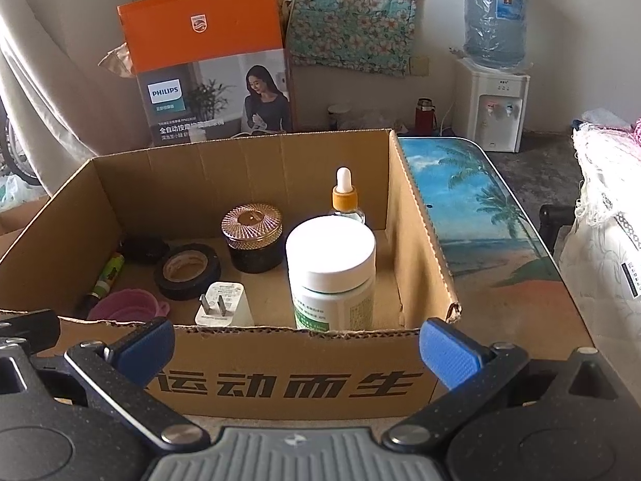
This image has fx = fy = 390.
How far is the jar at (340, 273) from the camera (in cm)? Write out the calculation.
Actual size ≈ 5.0 cm
Endpoints: (288, 273), (375, 273)
Apparent size = 375 − 288 = 87 px
Depth = focal length × actual size ÷ apparent size = 390 × 5.0 ÷ 87 = 22.4 cm
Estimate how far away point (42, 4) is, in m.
0.974
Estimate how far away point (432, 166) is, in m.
0.513
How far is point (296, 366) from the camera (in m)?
0.195
